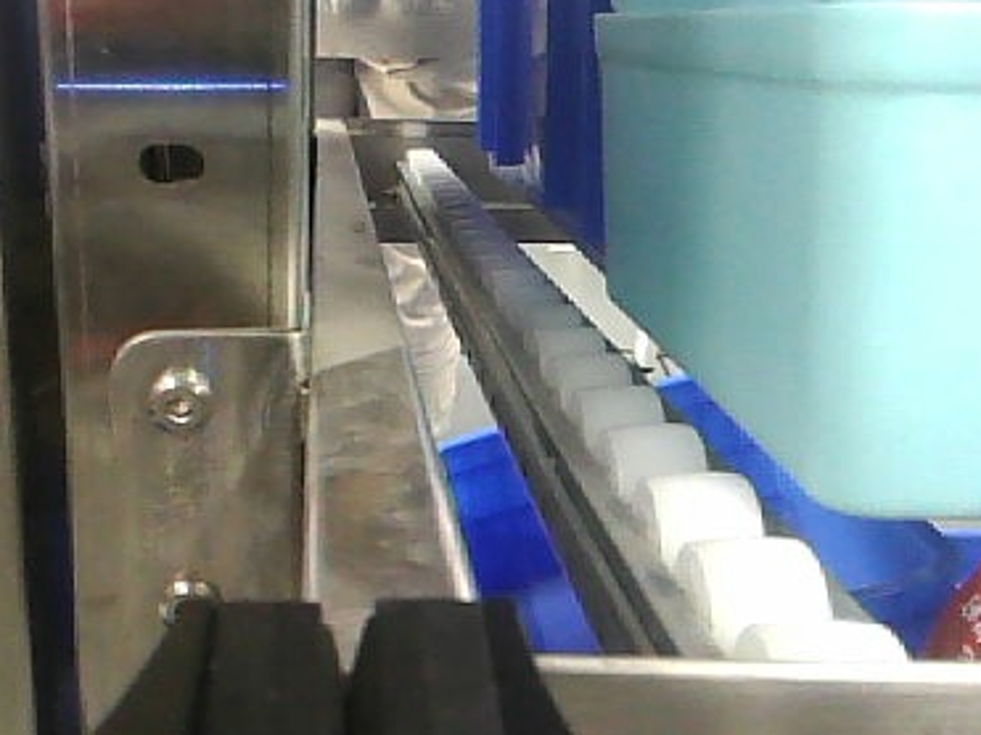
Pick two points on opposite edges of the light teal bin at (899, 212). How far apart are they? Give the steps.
Real size ≈ 10.3 cm
Edge pixels: (899, 3), (899, 514)
Size in pixels = 514 - 3 = 511 px
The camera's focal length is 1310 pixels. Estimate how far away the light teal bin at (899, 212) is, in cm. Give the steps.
Depth = focal length · real size / size in pixels = 1310 · 10.3 / 511 = 26.4 cm
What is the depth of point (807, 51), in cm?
25.4
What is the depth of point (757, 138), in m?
0.291
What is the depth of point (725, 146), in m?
0.316
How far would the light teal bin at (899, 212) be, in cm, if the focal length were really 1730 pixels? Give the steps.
Depth = focal length · real size / size in pixels = 1730 · 10.3 / 511 = 34.9 cm
